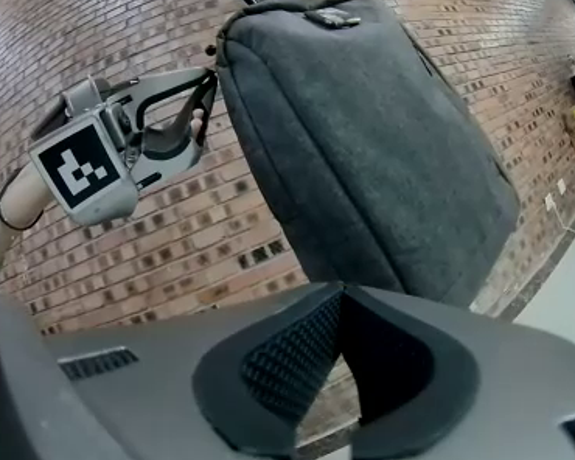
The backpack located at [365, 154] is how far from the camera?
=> 16.3 cm
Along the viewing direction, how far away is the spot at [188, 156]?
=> 19.6 cm
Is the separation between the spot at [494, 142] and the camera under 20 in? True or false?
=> false
